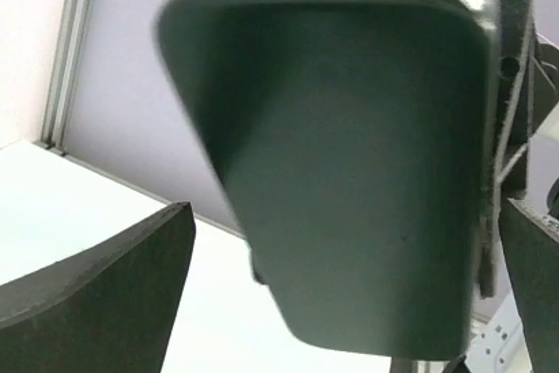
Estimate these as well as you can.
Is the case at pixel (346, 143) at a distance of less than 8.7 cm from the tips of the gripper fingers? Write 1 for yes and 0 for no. 1
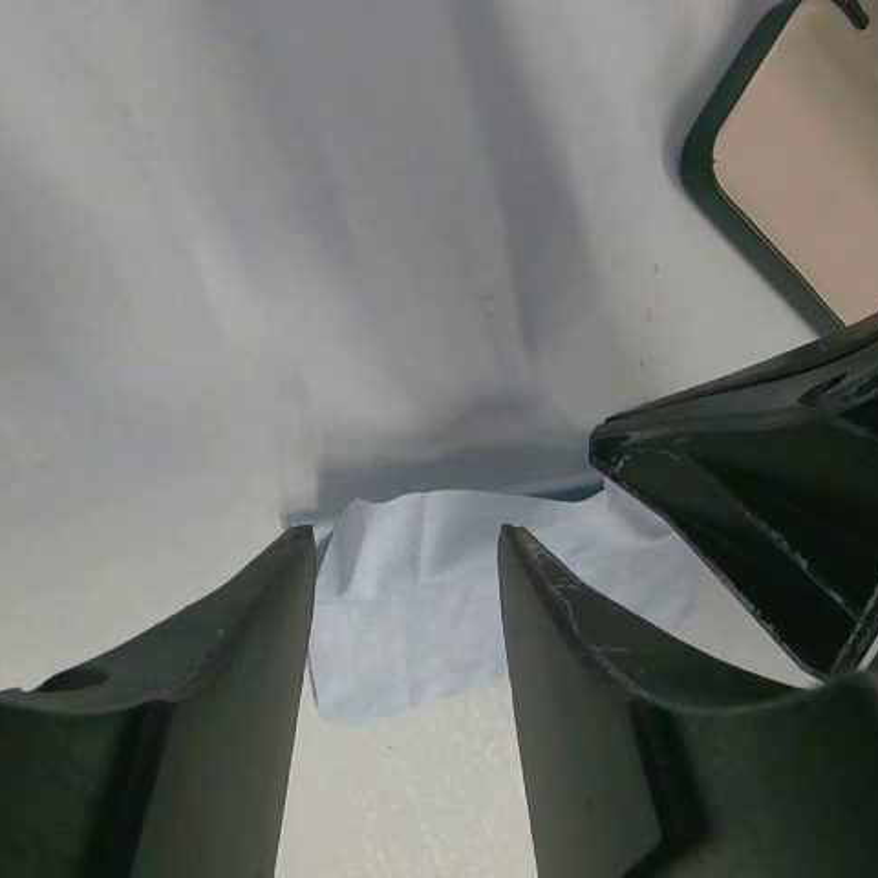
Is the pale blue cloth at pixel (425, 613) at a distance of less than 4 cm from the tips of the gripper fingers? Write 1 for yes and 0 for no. 0
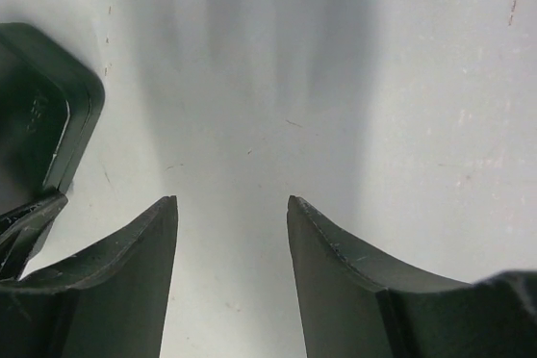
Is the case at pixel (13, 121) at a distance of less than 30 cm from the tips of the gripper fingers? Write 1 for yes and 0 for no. 1
